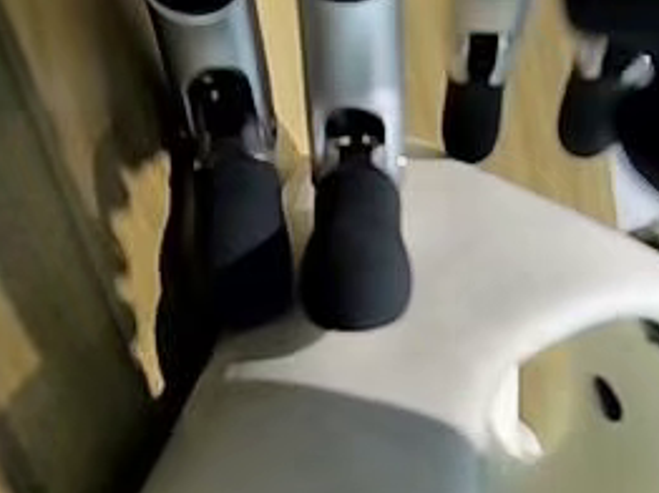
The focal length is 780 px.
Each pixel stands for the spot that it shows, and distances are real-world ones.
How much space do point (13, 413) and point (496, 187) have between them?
0.376 ft

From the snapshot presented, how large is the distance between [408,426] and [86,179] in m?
0.071

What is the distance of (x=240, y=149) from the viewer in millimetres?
159

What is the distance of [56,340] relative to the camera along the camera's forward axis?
134 millimetres

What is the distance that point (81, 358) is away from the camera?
139mm

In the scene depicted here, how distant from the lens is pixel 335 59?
0.468ft

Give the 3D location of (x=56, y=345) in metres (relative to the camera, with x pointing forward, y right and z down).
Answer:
(0.134, -0.042, 0.016)

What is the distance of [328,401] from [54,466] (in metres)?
0.042

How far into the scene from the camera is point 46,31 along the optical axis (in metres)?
0.147

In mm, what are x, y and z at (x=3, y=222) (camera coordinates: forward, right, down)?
(129, -47, -3)

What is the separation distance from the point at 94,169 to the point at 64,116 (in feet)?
0.034

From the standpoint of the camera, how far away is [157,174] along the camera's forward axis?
6.73 inches

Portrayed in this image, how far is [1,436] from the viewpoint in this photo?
0.119m

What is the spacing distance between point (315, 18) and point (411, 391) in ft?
0.217

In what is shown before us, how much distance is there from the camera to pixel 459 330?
5.91 inches

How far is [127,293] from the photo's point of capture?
0.507 ft

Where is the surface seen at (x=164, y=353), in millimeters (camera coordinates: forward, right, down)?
(162, -31, 21)
